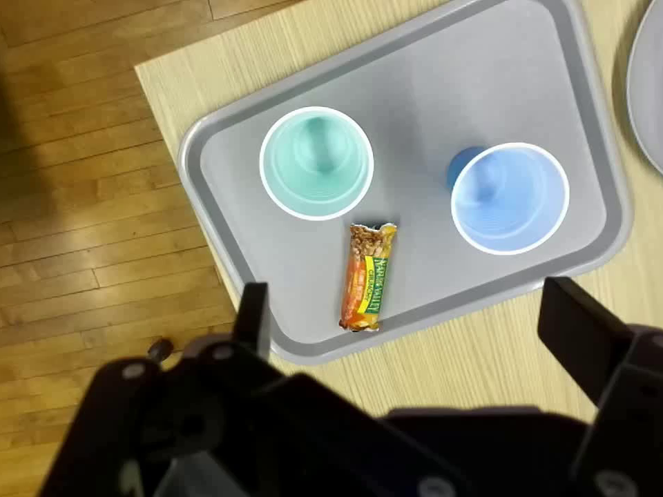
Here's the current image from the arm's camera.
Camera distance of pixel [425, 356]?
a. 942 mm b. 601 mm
b.
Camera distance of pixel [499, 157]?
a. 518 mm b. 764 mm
a.
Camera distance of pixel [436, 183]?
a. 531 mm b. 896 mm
a.
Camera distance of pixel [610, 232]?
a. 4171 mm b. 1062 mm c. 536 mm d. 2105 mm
c.
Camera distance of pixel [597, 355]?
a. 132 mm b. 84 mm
a.
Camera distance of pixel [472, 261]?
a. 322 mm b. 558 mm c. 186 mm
b.
